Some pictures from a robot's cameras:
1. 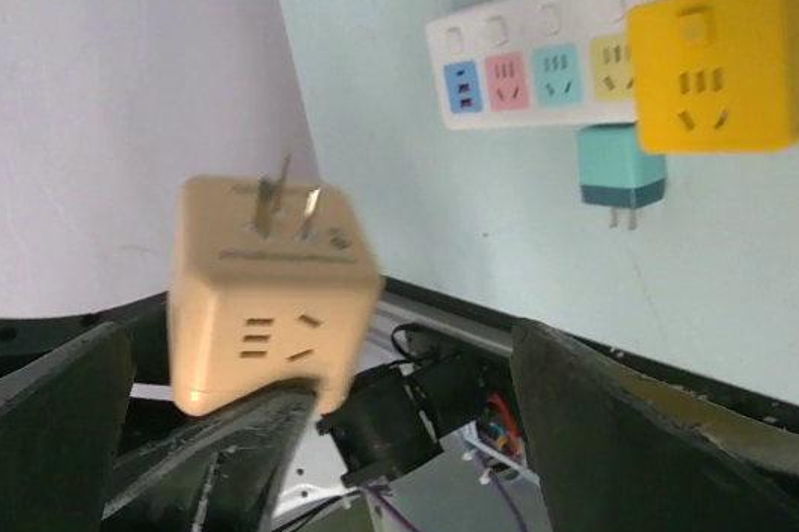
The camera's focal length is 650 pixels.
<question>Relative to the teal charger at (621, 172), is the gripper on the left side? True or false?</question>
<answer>True</answer>
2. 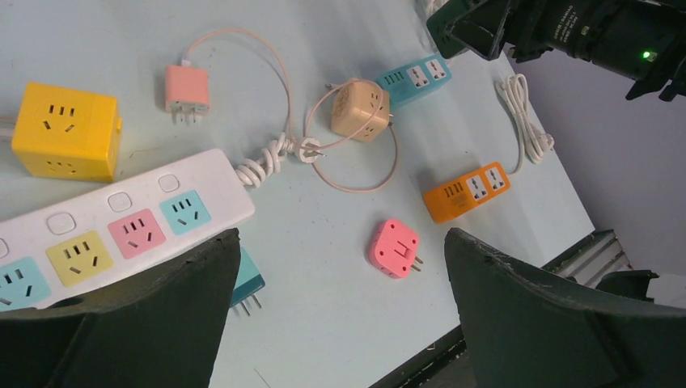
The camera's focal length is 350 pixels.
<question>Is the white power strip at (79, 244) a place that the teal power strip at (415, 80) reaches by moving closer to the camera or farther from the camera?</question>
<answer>Closer</answer>
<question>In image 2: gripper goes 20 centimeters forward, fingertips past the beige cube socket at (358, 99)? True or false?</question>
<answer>False</answer>
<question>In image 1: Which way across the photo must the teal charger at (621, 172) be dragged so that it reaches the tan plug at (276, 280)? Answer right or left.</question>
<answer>Left</answer>
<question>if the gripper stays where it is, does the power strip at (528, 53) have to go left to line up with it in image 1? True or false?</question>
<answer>True</answer>
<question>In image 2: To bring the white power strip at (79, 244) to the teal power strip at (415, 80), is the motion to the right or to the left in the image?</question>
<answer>Right</answer>
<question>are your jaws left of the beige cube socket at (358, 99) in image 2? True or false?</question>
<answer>True</answer>
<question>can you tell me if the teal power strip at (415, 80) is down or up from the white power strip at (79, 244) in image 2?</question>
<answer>Up</answer>
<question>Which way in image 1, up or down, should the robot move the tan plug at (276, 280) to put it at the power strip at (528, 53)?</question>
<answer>Up</answer>
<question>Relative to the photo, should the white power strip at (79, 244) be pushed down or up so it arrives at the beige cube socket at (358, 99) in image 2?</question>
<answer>Up</answer>
